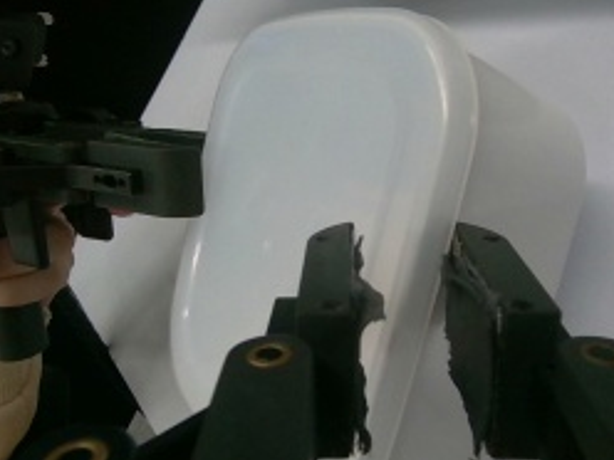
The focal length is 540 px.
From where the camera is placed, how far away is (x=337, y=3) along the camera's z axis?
1.043 feet

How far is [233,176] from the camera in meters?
0.18

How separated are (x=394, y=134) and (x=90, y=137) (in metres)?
0.14

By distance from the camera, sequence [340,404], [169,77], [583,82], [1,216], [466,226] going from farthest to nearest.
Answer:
[169,77] → [1,216] → [583,82] → [466,226] → [340,404]

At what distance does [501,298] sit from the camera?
2.84 inches

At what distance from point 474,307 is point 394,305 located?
18mm

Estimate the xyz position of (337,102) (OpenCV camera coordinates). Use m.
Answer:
(0.007, -0.029, 0.123)

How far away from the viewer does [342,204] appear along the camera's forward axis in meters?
0.12

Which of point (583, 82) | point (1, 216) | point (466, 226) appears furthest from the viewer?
point (1, 216)

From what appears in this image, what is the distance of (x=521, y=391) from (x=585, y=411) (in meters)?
0.01

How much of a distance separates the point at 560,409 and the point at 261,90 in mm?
128

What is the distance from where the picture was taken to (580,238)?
15.3 centimetres

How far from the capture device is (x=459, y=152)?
0.302ft

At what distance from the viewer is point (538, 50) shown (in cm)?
19.2

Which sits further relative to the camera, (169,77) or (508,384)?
(169,77)

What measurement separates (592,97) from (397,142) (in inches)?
4.13

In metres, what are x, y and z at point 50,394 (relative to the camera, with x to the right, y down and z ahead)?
(-0.185, 0.120, 0.406)

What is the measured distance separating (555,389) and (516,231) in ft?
0.18

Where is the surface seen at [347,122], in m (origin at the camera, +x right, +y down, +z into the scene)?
(0.009, -0.024, 0.119)

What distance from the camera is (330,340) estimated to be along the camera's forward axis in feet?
0.24

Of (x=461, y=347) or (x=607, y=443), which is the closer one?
(x=607, y=443)

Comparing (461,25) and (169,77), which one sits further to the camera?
(169,77)

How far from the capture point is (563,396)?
2.48 inches
